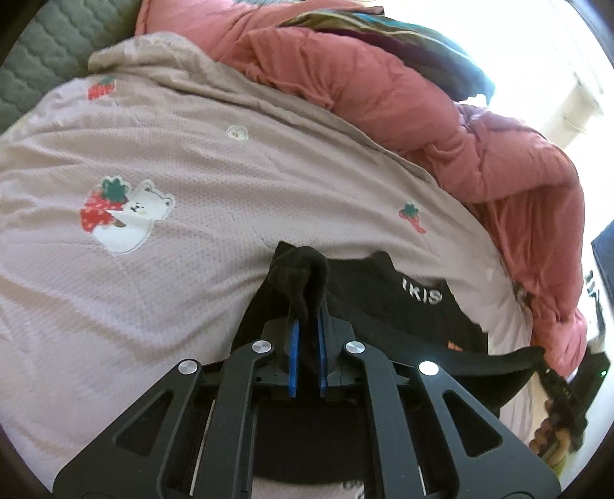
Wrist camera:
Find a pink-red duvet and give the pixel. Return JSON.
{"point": [422, 111]}
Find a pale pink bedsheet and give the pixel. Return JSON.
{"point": [153, 292]}
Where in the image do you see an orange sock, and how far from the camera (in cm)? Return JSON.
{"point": null, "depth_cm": null}
